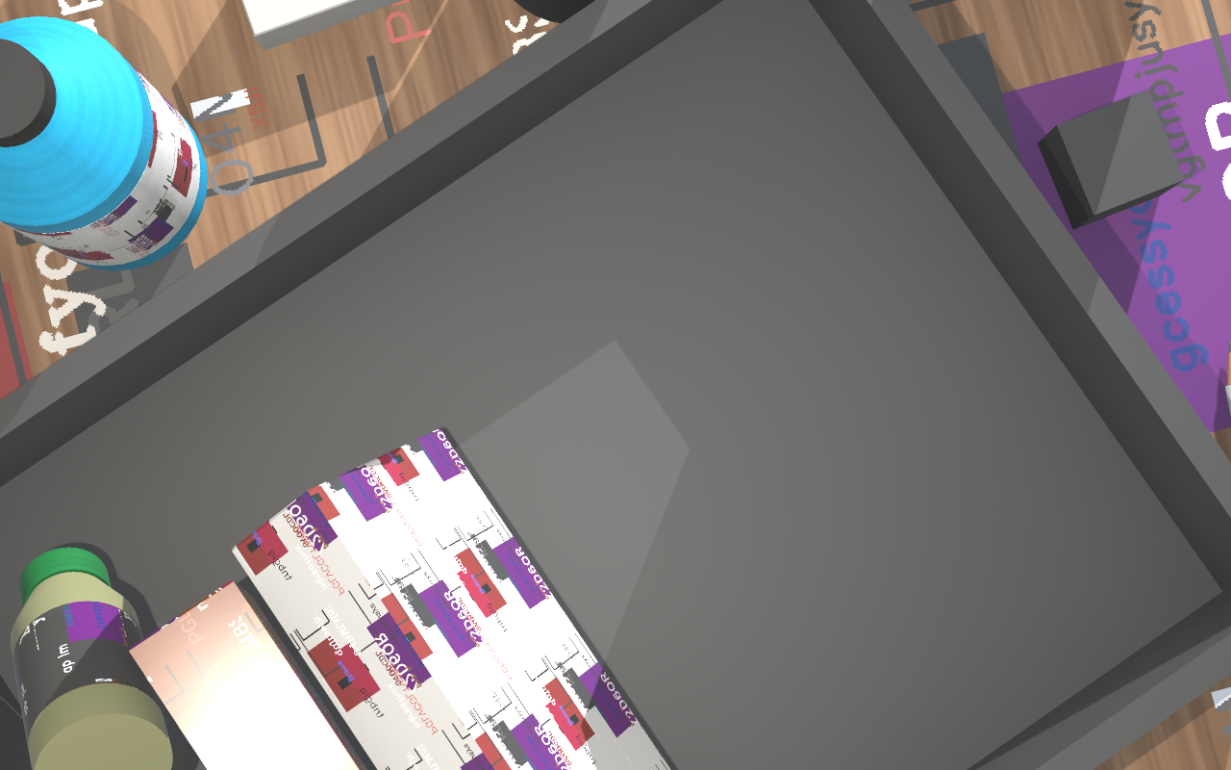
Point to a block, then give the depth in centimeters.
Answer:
(1110, 160), 75.1 centimeters

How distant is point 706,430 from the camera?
2.541 feet

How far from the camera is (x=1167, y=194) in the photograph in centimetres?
78.4

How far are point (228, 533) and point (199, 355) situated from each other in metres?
0.065

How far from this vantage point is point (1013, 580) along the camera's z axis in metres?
0.770

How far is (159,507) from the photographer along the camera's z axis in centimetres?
77.2

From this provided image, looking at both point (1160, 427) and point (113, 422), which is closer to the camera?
point (1160, 427)

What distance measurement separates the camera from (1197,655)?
69.7 centimetres

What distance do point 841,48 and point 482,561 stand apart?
0.230m

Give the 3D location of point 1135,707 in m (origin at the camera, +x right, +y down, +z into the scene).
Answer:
(0.169, 0.105, 0.695)

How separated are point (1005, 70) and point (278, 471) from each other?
303 mm

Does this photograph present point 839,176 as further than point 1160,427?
Yes

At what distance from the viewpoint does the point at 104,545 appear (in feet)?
2.530

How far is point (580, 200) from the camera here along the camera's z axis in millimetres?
781

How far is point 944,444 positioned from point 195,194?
0.284 metres

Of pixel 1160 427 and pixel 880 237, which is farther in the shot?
pixel 880 237

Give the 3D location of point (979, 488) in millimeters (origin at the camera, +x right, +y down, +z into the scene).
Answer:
(131, 37, 773)

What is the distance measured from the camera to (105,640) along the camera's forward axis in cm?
68.0
